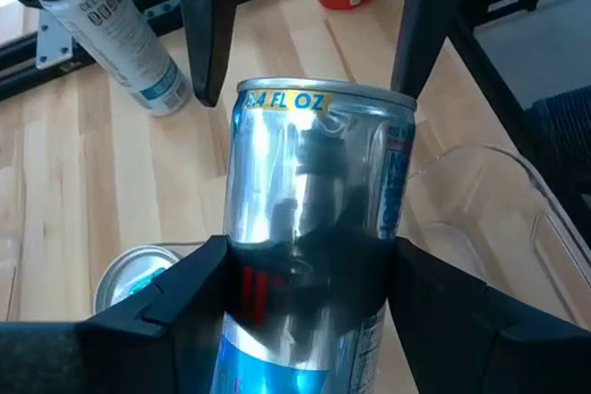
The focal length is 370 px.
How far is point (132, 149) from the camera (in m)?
0.396
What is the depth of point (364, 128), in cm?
8.5
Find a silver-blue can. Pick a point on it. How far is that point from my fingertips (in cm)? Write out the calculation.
Where the fingertips would meet: at (308, 257), depth: about 11.0 cm
Silver-blue can: at (304, 212), depth: about 8.7 cm
Forward = object depth - fingertip depth = 8.7 - 11.0 = -2.3 cm
Right of the fingertips: about -0.3 cm
Down from the fingertips: about -1.4 cm
Straight-line distance = sqrt(forward^2 + right^2 + down^2) = sqrt((-2.3)^2 + (-0.3)^2 + (-1.4)^2) = 2.7 cm
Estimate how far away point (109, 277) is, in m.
0.185
